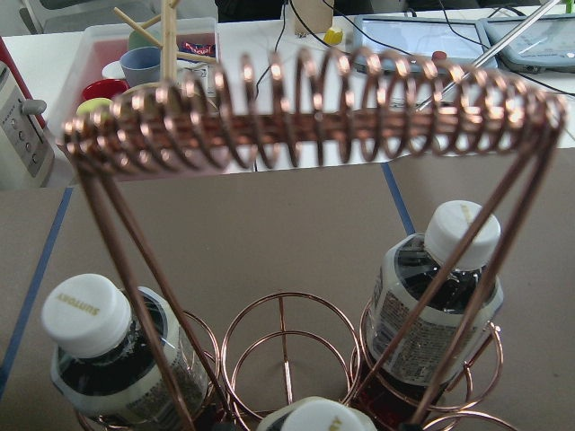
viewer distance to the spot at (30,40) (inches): 40.7
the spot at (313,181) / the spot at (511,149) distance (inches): 17.7
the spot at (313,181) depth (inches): 20.7
